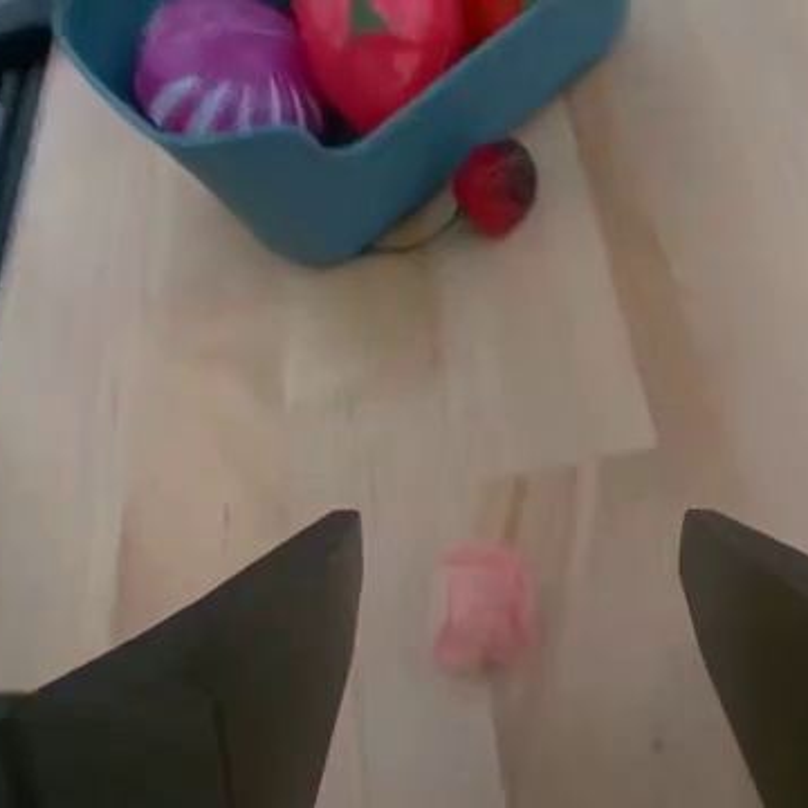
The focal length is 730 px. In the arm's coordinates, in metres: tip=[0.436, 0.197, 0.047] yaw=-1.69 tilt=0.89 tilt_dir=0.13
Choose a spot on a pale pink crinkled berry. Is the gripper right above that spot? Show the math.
Pale pink crinkled berry: pixel (485, 607)
Going straight down, the gripper lands at: (587, 612)
Gap right in the picture: about -0.018 m
Gap up in the picture: about -0.001 m
Picture right, in the arm's axes = (cos(yaw), sin(yaw)) = (cos(-1.69), sin(-1.69)) = (-0.119, -0.993)
Picture up, in the arm's axes = (-sin(yaw), cos(yaw)) = (0.993, -0.119)
Move = gap right * picture right + gap up * picture up = -0.018 * (-0.119, -0.993) + (-0.001) * (0.993, -0.119) = (0.001, 0.018) m
New position = tip + move = (0.436, 0.197) + (0.001, 0.018) = (0.437, 0.215) m
Distance to move = sqrt(0.001^2 + 0.018^2) = 0.018 m
Lined up (within 0.02 m)? 0.018 < 0.02, so yes
